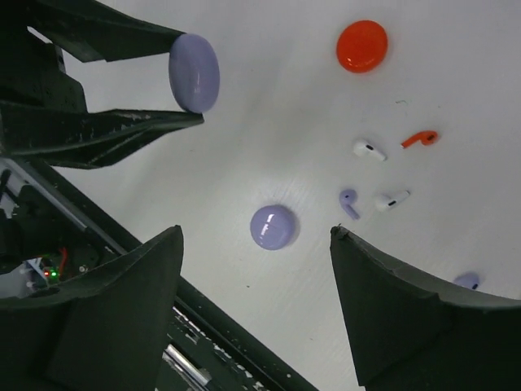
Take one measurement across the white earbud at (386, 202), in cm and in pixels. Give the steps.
Real size ≈ 3.0 cm
Edges: (375, 204), (405, 199)
Size in the image = √((405 − 375)² + (204 − 199)²) = 30 px
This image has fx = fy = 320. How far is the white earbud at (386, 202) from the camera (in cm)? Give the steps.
Depth = focal length × real size / size in the image = 320 × 3.0 / 30 = 32.0 cm
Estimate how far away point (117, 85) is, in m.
0.444
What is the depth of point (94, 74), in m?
0.459
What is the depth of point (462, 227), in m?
0.294
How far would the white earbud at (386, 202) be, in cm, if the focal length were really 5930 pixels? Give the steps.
Depth = focal length × real size / size in the image = 5930 × 3.0 / 30 = 593.0 cm
